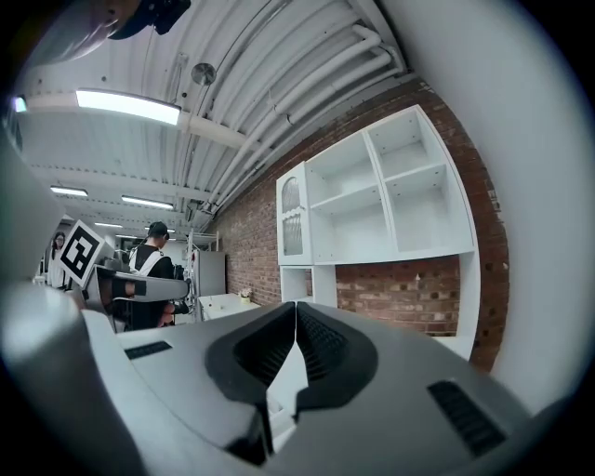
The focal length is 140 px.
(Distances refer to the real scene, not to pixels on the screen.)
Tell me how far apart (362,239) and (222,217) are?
3306 mm

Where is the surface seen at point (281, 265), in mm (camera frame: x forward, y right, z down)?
(927, -114, 204)

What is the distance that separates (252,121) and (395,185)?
1.820 m

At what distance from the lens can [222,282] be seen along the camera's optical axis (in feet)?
8.097

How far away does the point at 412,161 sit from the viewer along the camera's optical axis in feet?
1.978

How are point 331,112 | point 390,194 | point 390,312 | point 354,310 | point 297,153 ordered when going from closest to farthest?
point 390,194, point 390,312, point 354,310, point 331,112, point 297,153

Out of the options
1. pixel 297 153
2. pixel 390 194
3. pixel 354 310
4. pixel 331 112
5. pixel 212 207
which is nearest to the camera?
pixel 390 194

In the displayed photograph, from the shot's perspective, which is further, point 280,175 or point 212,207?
point 212,207

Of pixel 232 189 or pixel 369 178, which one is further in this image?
pixel 232 189

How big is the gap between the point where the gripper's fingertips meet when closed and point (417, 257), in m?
0.527

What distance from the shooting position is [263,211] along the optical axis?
71.02 inches

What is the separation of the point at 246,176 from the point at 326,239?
1.672m

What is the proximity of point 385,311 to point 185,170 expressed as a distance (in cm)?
351.0

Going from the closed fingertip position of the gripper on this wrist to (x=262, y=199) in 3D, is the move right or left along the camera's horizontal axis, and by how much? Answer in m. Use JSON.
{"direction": "left", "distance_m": 0.479}

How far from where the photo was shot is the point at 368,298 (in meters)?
0.794

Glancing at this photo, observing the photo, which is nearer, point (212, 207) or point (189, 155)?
point (189, 155)

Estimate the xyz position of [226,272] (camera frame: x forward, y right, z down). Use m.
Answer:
(2.666, -1.484, 0.781)

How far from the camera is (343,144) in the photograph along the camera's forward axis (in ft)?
2.277

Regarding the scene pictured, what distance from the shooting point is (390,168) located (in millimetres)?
697

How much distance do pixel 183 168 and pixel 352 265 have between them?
3.157 metres

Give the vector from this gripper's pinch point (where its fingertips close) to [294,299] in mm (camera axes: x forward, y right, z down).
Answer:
(841, -21, 409)

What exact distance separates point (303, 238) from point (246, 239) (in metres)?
1.530

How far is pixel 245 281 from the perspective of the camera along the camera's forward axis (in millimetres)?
2007

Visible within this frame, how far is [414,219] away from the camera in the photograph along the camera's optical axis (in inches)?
23.62

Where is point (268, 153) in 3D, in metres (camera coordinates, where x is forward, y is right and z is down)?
(1.621, -0.381, -1.038)

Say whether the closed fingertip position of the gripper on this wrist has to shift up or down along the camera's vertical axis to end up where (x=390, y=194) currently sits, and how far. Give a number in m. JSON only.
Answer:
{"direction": "up", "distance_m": 0.232}

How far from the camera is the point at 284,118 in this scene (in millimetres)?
1183
